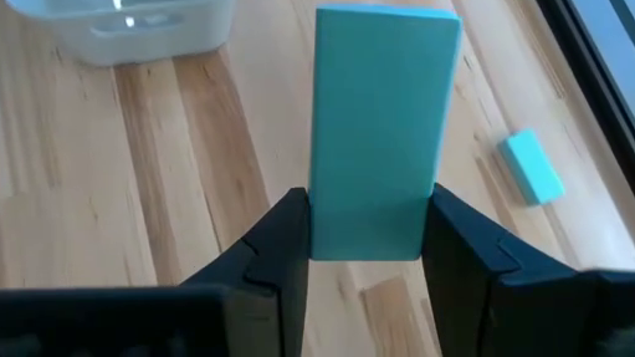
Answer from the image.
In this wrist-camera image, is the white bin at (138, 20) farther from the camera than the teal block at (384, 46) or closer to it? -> farther
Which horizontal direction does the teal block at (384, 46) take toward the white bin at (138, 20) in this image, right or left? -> left
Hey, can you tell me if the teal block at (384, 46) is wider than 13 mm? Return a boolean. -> true
